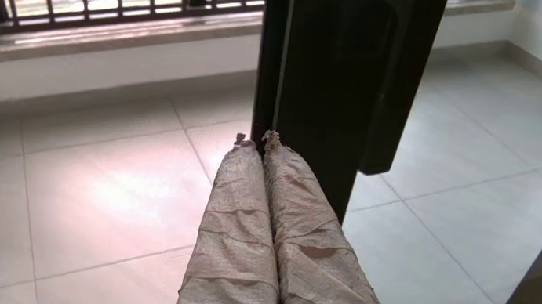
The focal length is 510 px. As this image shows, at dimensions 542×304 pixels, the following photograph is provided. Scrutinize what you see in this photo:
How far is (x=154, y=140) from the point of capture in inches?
80.74

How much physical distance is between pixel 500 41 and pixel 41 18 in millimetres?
2302

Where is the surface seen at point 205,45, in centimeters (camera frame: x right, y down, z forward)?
(-29.5, -46.3, 225.8)

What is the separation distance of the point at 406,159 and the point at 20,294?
1.544m

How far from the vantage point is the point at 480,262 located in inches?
70.05

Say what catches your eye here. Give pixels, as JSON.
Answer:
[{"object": "door", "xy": [343, 40]}]

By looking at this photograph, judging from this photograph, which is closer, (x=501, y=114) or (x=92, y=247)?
(x=92, y=247)

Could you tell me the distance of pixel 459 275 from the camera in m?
1.712

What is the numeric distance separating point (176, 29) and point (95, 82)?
42.0 centimetres

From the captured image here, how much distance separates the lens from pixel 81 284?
1.464 metres

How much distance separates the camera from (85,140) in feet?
6.519

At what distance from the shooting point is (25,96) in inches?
81.49

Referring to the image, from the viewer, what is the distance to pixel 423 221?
1.905m

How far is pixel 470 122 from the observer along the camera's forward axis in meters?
2.433

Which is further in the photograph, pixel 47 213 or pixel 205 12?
pixel 205 12

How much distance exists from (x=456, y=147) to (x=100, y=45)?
1565mm

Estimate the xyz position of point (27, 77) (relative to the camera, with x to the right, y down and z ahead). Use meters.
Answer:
(-1.004, -0.306, 2.031)
